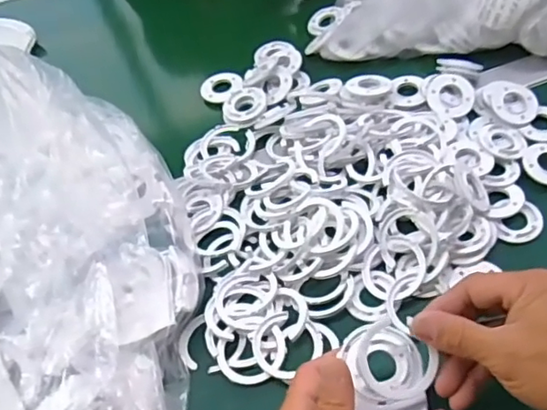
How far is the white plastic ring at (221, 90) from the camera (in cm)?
60.6
